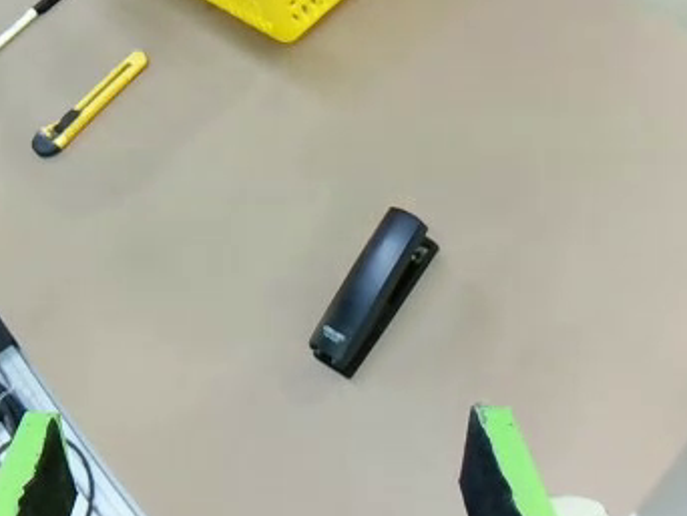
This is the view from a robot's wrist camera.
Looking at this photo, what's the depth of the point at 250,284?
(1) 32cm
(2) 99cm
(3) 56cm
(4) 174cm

(3) 56cm

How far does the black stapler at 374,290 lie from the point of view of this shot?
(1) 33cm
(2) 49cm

(2) 49cm

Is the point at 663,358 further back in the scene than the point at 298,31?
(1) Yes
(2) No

(2) No

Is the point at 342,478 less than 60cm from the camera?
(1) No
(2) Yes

(2) Yes

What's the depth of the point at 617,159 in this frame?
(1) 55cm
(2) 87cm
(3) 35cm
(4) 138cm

(1) 55cm

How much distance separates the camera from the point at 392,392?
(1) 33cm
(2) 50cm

(2) 50cm

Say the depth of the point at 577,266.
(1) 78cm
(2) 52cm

(2) 52cm

